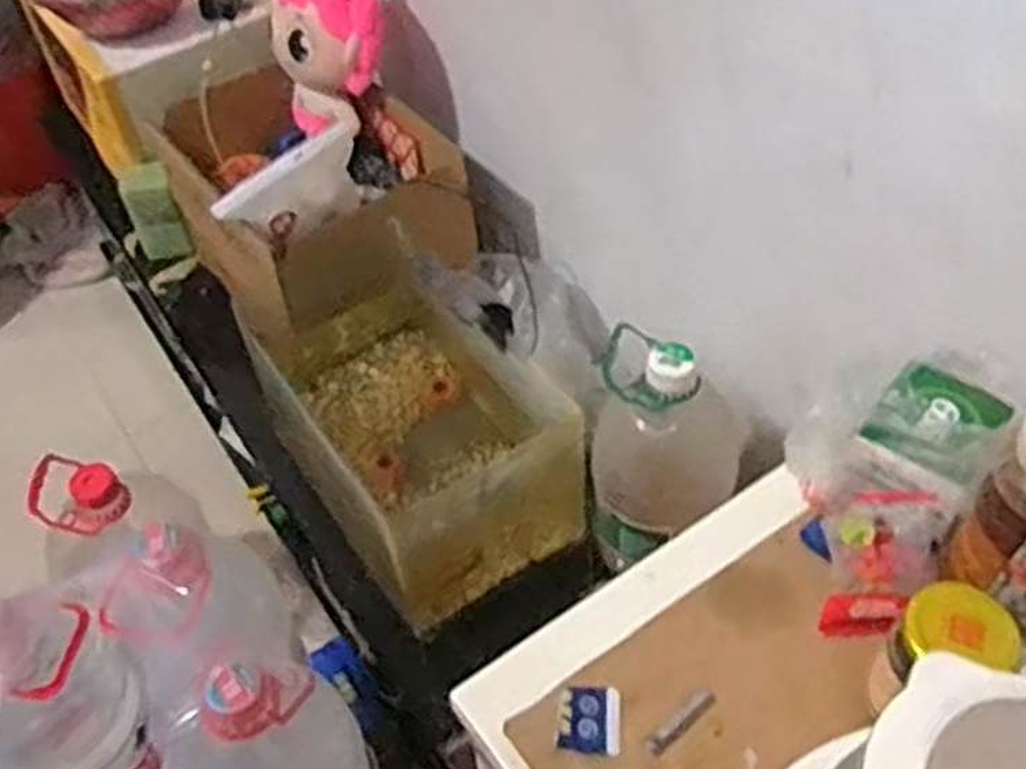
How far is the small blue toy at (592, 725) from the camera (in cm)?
64.5
